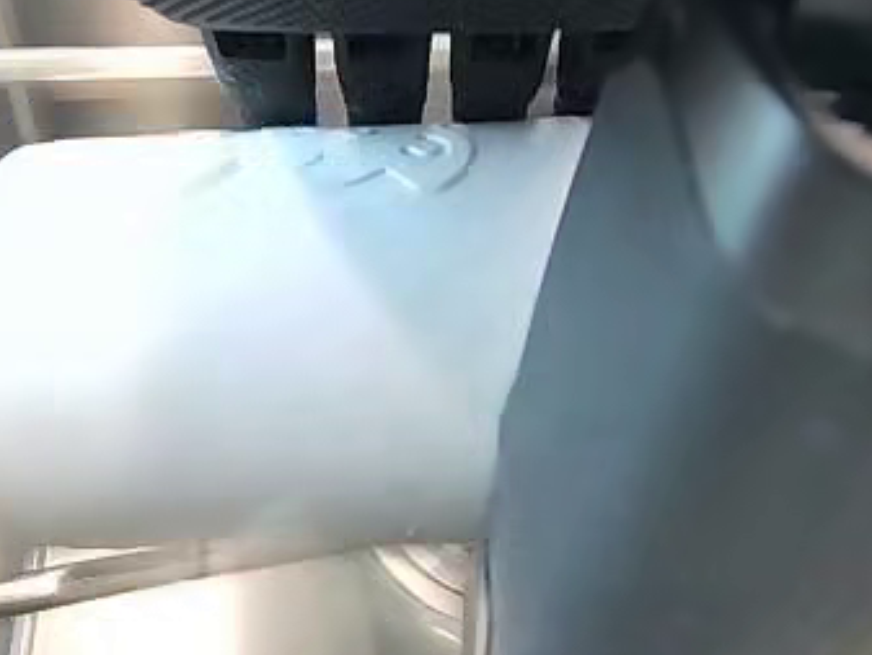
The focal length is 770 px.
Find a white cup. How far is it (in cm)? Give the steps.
Position in the image: (208, 337)
Edge pixels: (255, 129), (268, 541)
Size in pixels = √((268 - 255)² + (541 - 129)²) = 412 px
Physical size ≈ 4.9 cm
Distance = focal length · physical size / size in pixels = 770 · 4.9 / 412 = 9.2 cm
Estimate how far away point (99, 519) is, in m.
0.09
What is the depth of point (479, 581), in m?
0.09
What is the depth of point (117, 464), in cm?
8.4
